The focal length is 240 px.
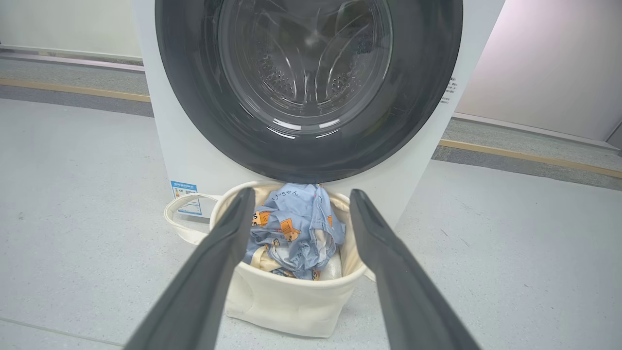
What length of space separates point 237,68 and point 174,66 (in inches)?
4.40

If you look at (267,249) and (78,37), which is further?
(78,37)

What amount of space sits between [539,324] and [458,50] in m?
0.721

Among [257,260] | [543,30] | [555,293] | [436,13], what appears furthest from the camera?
[543,30]

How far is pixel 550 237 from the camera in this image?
857 mm

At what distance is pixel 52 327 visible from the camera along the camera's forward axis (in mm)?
441

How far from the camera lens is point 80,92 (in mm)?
1197

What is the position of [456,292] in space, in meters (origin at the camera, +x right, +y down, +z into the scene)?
(0.389, 0.328, 0.626)

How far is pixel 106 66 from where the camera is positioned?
112.7 centimetres

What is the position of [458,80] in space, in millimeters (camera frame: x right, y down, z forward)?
(264, -160, 421)

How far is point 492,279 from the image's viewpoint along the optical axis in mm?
677

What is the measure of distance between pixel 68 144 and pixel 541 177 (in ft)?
7.534

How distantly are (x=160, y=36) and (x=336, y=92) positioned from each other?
323mm

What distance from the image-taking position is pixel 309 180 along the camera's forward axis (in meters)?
0.524

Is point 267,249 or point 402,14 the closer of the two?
point 402,14

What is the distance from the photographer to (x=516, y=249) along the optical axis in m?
0.786

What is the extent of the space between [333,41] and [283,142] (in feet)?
0.697

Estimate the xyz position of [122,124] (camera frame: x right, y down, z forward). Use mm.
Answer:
(-945, -228, 1173)

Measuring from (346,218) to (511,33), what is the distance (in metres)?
1.357

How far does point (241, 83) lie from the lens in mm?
484

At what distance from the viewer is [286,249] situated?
1.539ft

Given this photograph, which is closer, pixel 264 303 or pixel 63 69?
pixel 264 303

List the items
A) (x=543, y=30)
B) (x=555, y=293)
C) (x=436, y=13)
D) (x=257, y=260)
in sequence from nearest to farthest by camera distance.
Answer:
(x=436, y=13)
(x=257, y=260)
(x=555, y=293)
(x=543, y=30)
